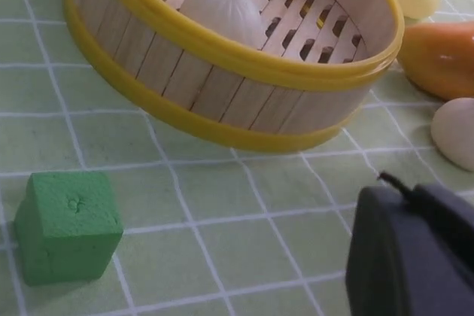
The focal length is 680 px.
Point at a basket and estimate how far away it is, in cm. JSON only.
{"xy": [268, 98], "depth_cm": 37.4}
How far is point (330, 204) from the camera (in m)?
0.387
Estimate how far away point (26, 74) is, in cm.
38.2
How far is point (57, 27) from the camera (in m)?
0.425
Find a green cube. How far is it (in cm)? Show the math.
Location: (68, 225)
Edges: (63, 172), (73, 281)
Size in the image = √((73 - 63)² + (281 - 172)²) = 109 px
Actual size ≈ 4.6 cm
Depth = focal length · actual size / size in the image = 680 · 4.6 / 109 = 28.7 cm
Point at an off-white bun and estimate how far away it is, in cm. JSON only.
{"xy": [469, 129], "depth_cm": 44.6}
